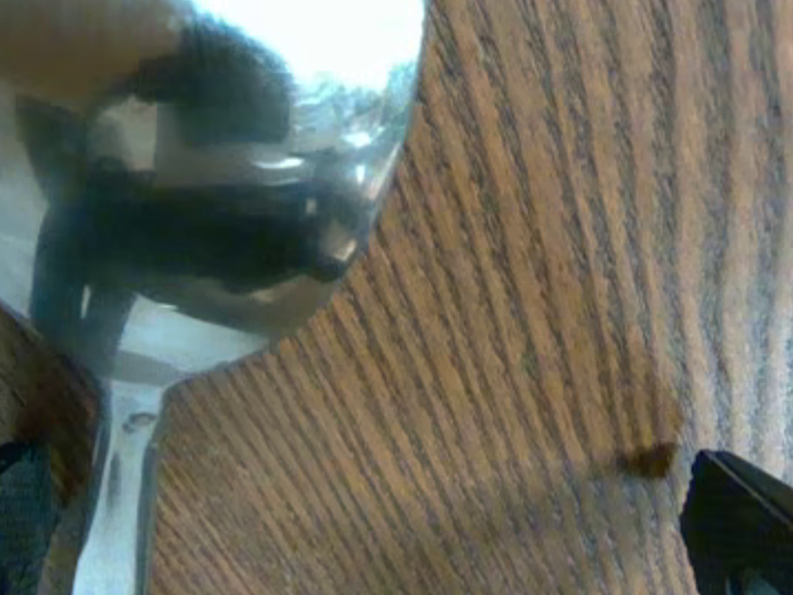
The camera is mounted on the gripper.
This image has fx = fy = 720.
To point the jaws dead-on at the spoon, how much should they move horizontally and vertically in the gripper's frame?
left by 0.016m, up by 0.060m

